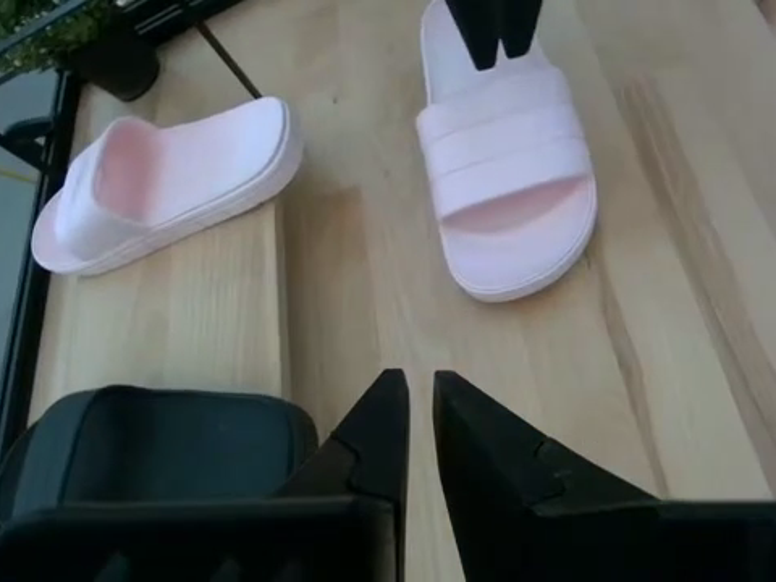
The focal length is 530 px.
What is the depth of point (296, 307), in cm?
39.6
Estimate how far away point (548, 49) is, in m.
0.39
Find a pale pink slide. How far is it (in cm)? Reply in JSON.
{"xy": [503, 143], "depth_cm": 30.9}
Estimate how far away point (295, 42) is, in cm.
51.6
